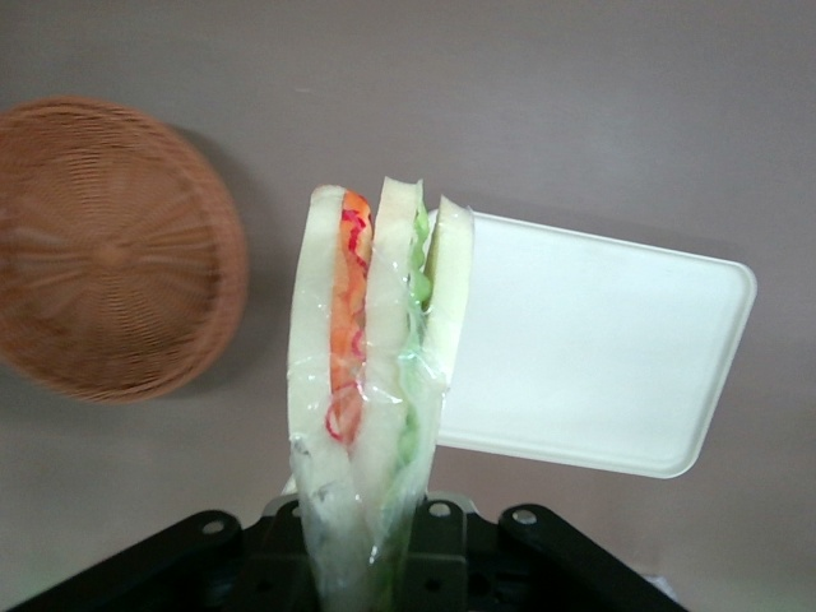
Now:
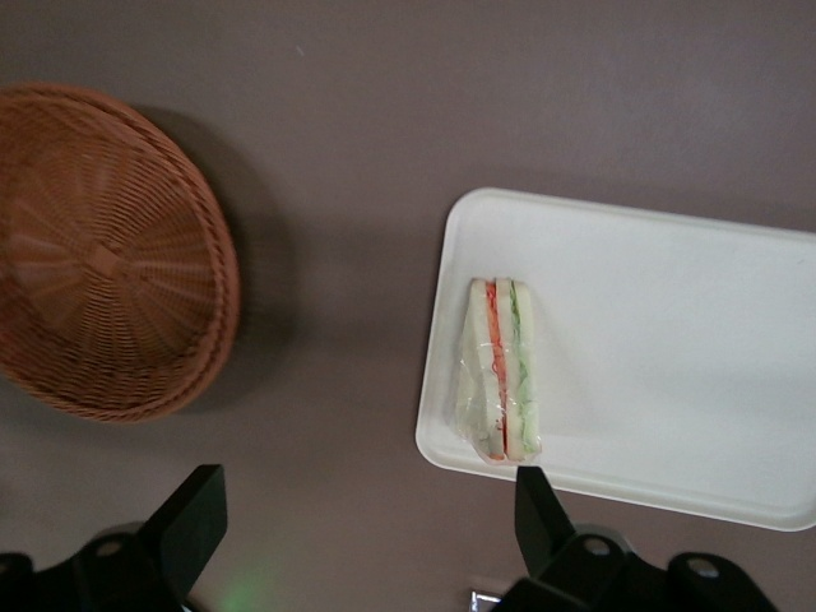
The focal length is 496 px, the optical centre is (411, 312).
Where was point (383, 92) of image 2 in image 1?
[369, 127]
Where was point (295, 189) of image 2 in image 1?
[290, 200]
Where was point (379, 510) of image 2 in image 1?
hidden
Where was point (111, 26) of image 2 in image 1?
[136, 54]
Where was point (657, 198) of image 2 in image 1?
[573, 220]
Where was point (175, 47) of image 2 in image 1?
[193, 77]
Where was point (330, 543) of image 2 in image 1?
hidden
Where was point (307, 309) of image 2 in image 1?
hidden
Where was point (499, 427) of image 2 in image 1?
moved
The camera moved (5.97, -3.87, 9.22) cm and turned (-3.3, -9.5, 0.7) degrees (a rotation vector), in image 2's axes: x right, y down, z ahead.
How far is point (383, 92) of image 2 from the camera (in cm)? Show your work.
Match in image 1: (369, 127)
Lens distortion: small
With the camera's turn undone = (369, 127) rotated by (3.3, 9.5, -0.7) degrees = (449, 94)
Parallax in x = 449 - 383 = 66 px
Pixels from centre = 449 - 411 = 38 px
Depth = (focal length · move right - pixels from centre · move ahead) / parallax = (496 · 5.97 - 38 · 9.22) / 66 = (2961.12 - 350.36) / 66 = 2610.76 / 66 = 39.6 cm
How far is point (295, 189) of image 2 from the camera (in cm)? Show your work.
Match in image 1: (290, 200)
Lens distortion: small
With the camera's turn undone = (290, 200) rotated by (3.3, 9.5, -0.7) degrees = (372, 174)
Parallax in x = 372 - 295 = 77 px
Pixels from centre = 372 - 411 = -39 px
Depth = (focal length · move right - pixels from centre · move ahead) / parallax = (496 · 5.97 - (-39) · 9.22) / 77 = (2961.12 - (-359.58)) / 77 = 3320.7 / 77 = 43.1 cm
